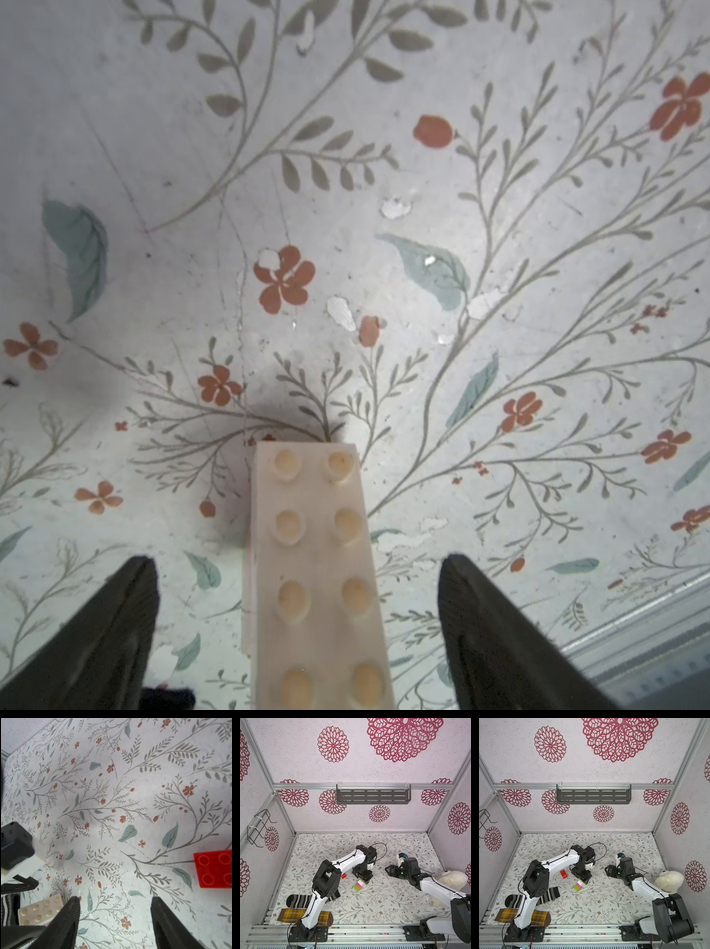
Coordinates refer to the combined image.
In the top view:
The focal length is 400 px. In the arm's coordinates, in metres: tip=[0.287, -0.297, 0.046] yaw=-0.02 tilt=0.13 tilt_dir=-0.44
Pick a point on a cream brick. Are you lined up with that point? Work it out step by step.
Cream brick: at (314, 571)
Where the gripper would land: (309, 577)
Error right in the picture ≈ 0.001 m
Error up in the picture ≈ -0.003 m
Picture right, in the arm's axes = (cos(yaw), sin(yaw)) = (cos(-0.02), sin(-0.02)) = (1.000, -0.020)
Picture up, in the arm's axes = (-sin(yaw), cos(yaw)) = (0.020, 1.000)
Move = error right × picture right + error up × picture up = 0.001 × (1.000, -0.020) + (-0.003) × (0.020, 1.000) = (0.001, -0.003) m
Goal = tip + move = (0.287, -0.297) + (0.001, -0.003) = (0.288, -0.300) m
Distance to move = √(0.001² + (-0.003)²) = 0.003 m
Lined up (within 0.02 m)? 0.003 < 0.02, so yes
